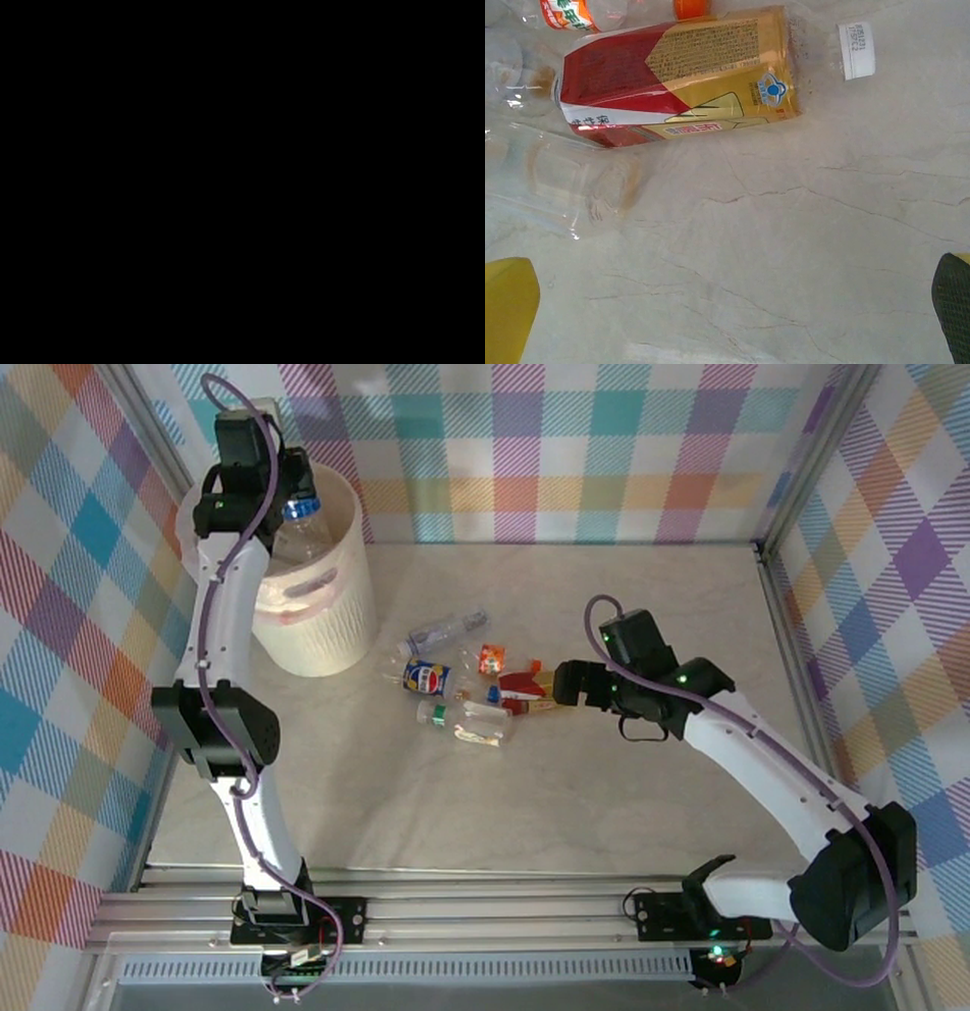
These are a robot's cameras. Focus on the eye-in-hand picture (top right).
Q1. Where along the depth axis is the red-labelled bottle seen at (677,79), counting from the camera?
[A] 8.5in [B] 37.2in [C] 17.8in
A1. A

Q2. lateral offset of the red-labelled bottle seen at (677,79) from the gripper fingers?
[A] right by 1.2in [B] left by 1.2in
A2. B

